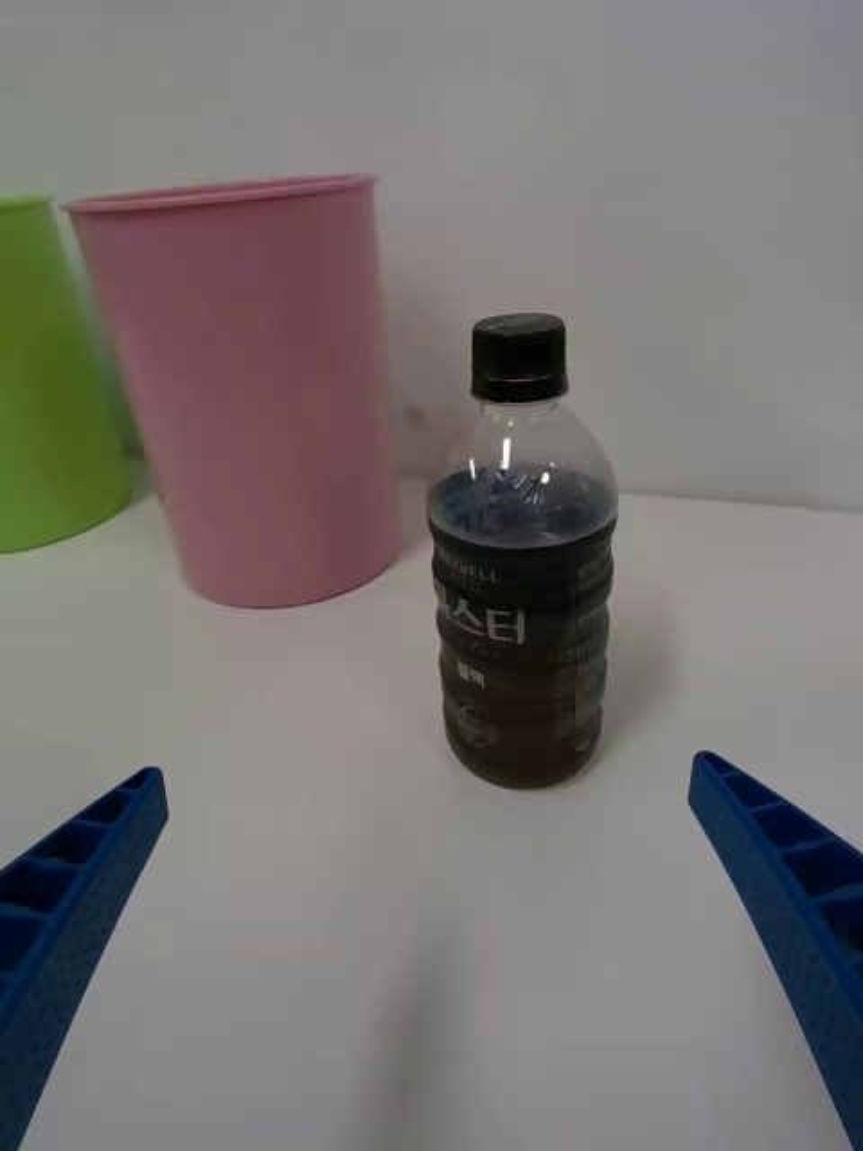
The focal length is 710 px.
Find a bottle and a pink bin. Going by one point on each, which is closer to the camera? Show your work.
Bottle: at (522, 576), depth ≈ 23.7 cm
Pink bin: at (252, 387), depth ≈ 35.2 cm
Depths: 23.7 < 35.2
Closer: bottle
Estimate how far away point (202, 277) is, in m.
0.32
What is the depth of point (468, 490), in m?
0.24
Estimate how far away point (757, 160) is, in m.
0.41
